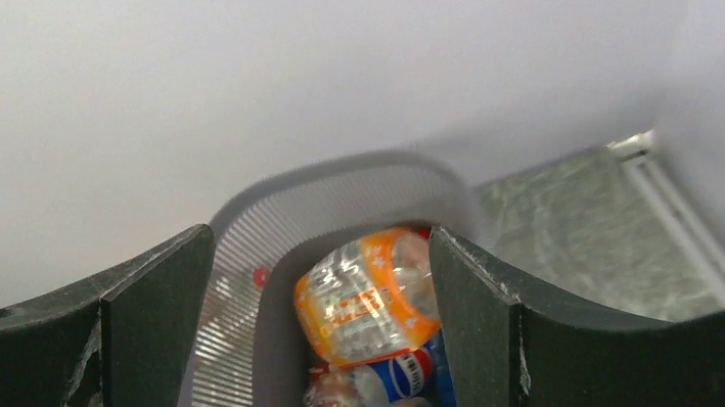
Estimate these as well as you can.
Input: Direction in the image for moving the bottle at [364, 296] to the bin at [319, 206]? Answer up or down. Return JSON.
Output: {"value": "up"}
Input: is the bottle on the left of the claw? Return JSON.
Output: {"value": false}
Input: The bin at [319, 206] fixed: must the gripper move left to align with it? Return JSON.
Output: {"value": true}
